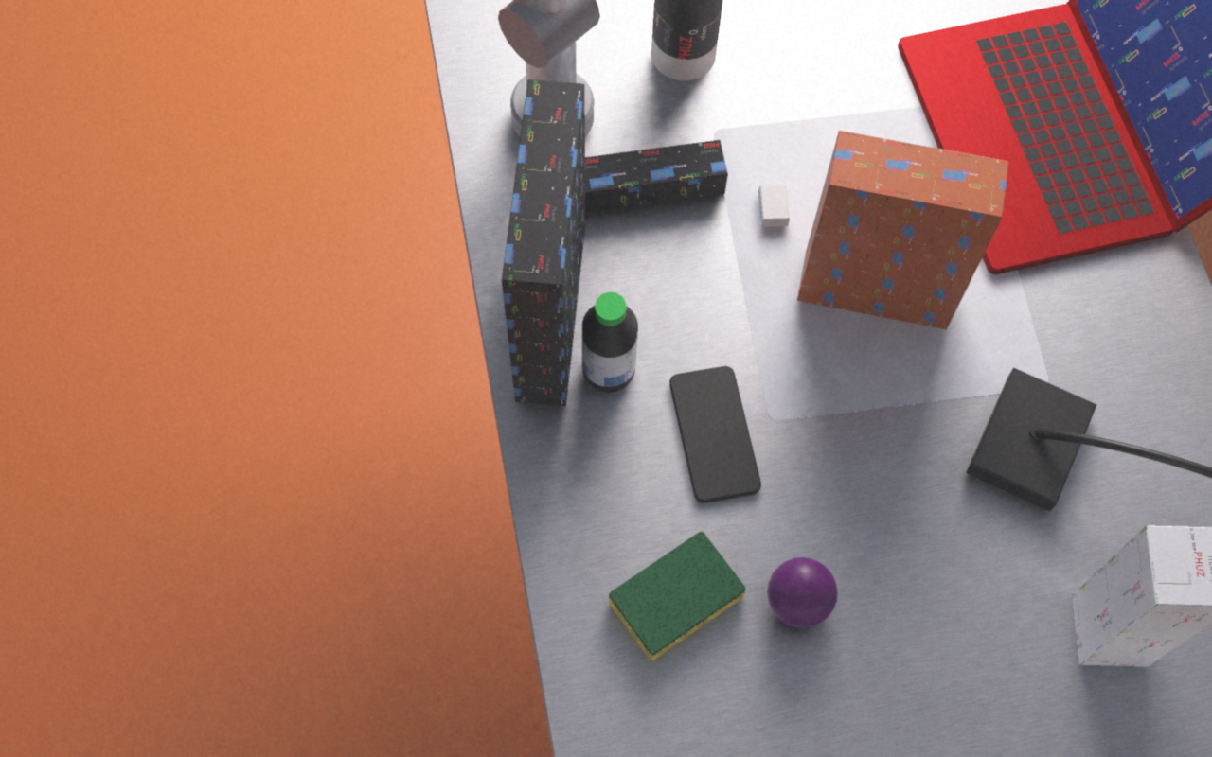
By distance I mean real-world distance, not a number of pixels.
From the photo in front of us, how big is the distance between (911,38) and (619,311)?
0.56m

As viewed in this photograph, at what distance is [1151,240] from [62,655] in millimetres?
1520

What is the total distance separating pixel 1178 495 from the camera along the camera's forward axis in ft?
4.93

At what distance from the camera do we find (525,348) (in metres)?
1.42

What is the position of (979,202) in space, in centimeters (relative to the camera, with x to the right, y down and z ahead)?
(34.3, -16.1, 137.0)

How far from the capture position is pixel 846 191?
137.9 centimetres

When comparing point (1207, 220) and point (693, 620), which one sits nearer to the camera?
point (693, 620)

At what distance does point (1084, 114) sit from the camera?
1675 mm

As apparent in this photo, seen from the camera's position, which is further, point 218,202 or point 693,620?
point 218,202

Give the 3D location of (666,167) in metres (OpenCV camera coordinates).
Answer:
(0.065, -0.227, 1.607)

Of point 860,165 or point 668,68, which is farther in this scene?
point 668,68

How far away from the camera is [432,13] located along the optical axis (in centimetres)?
173.9

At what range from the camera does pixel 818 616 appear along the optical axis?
139.9cm

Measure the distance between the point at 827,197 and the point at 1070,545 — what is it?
429 mm

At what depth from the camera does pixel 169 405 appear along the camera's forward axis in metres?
2.23

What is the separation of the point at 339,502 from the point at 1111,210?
114.5 cm

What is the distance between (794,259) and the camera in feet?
5.28

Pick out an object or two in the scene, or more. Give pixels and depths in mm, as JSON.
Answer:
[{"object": "block", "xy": [774, 205], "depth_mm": 1617}, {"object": "box", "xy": [654, 175], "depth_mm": 1603}]
